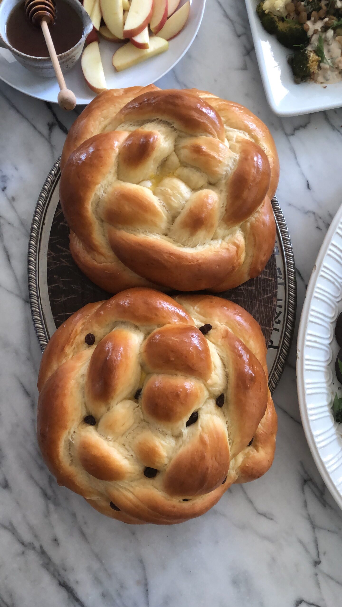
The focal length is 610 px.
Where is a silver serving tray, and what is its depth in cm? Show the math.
Pixel: (44, 297)
Opposite edges: (29, 251), (294, 306)
Size in pixels = √((294 - 29)² + (306 - 251)²) = 271 px
Physical size ≈ 28.3 cm
Depth = focal length × physical size / size in pixels = 610 × 28.3 / 271 = 63.7 cm
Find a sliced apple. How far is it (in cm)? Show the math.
Pixel: (137, 54)
Opposite edges: (112, 62), (168, 42)
Size in pixels = √((168 - 112)² + (62 - 42)²) = 59 px
Physical size ≈ 6.8 cm
Depth = focal length × physical size / size in pixels = 610 × 6.8 / 59 = 70.3 cm
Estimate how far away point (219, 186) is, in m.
0.564
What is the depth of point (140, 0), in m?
0.690
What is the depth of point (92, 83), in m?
0.680
